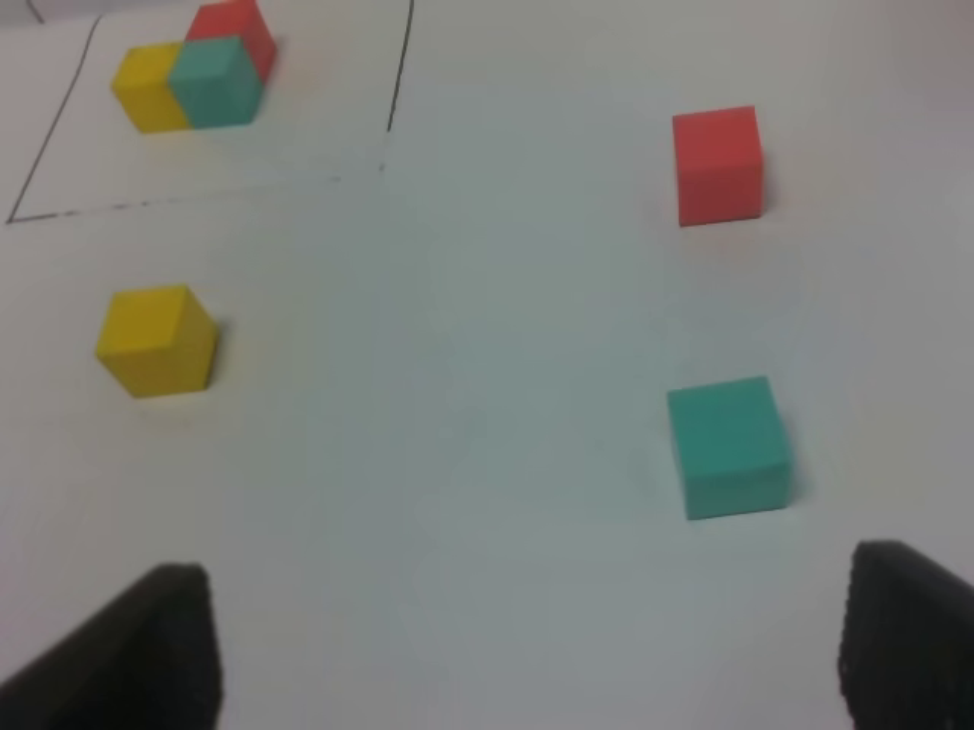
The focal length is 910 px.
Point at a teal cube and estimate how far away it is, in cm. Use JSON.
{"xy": [731, 446], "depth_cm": 36.0}
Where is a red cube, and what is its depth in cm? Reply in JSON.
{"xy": [719, 165], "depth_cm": 44.6}
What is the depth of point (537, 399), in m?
0.43
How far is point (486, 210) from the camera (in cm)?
52.0
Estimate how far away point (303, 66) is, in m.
0.64
